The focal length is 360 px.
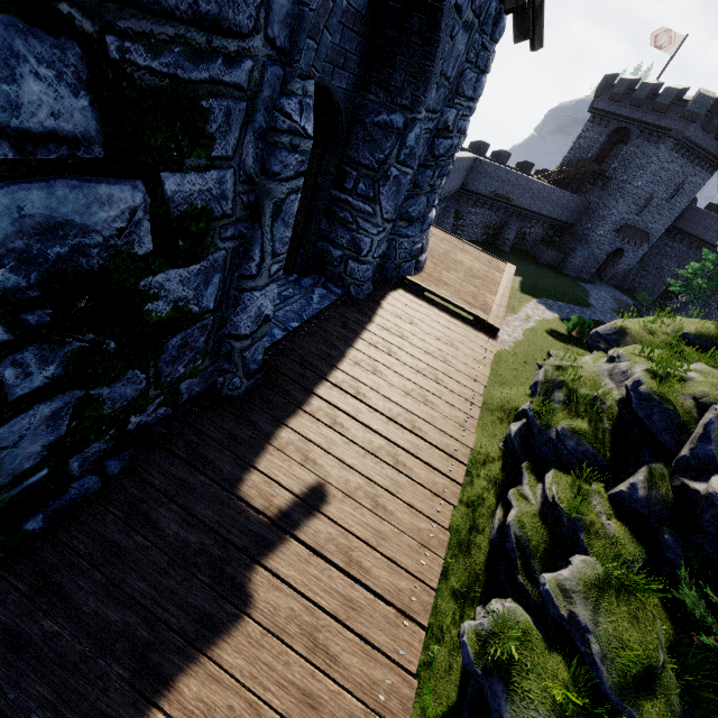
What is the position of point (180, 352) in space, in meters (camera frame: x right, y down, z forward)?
(-1.54, -0.05, 3.10)

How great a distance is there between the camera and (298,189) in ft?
9.88

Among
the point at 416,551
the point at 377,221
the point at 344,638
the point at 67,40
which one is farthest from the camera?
the point at 377,221

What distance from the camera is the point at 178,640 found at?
7.71 feet

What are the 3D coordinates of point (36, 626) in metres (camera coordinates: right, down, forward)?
(-1.96, 1.62, 2.18)

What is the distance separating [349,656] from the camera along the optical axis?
2.59 m

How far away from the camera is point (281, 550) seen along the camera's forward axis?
2.97 m

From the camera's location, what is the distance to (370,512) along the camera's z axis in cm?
350

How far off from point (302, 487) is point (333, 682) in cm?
145

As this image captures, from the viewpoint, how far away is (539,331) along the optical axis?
918 inches

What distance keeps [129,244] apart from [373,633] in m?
3.20

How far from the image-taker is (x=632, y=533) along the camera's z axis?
8.27 m

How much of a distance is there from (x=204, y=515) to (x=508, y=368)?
57.7 feet

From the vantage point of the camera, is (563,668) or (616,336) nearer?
(563,668)

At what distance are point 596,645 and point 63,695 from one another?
8276 mm

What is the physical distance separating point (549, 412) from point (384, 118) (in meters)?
10.2

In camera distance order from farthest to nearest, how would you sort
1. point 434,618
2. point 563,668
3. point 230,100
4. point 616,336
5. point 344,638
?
1. point 616,336
2. point 434,618
3. point 563,668
4. point 344,638
5. point 230,100

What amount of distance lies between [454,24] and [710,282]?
43538 millimetres

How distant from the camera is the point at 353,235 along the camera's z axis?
610 cm

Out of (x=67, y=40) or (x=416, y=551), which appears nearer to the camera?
(x=67, y=40)

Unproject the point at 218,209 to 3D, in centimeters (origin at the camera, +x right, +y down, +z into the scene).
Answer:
(-102, -108, 260)

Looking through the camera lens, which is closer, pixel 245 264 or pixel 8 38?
pixel 8 38

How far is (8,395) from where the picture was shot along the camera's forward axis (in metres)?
1.94
